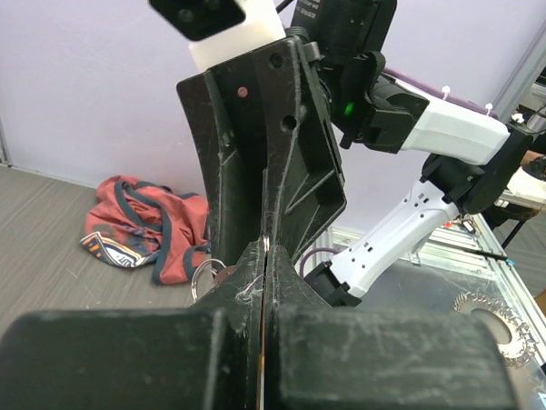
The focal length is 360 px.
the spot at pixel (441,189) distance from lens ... 491 millimetres.
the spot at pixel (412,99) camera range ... 313 millimetres.
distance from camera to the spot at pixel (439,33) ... 616 millimetres.
